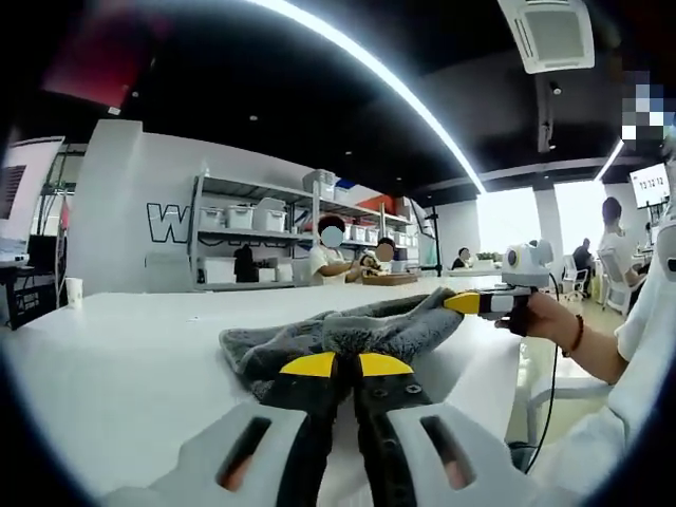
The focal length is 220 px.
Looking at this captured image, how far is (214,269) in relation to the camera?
6.896 ft

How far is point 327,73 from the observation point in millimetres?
1794

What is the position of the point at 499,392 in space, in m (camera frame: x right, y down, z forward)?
(0.153, 0.135, 0.145)

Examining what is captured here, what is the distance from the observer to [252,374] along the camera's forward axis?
0.19 metres

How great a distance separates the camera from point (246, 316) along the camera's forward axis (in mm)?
529

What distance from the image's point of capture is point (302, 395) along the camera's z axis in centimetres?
6.8

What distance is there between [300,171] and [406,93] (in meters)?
2.23

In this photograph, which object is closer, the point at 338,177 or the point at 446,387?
the point at 446,387

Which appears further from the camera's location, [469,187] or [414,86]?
[469,187]

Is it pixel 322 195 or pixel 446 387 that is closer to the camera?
pixel 446 387

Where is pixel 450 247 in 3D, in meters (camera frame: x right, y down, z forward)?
(2.836, -0.150, 5.370)

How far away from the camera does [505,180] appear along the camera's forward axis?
416.6 cm

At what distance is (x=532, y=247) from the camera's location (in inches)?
9.39

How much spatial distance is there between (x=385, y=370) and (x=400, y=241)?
4.57 meters

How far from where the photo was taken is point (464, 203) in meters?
5.21

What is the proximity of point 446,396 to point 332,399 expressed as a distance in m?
0.17

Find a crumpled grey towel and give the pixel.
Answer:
(338,333)

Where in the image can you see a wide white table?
[127, 359]

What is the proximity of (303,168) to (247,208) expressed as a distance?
175.8 centimetres
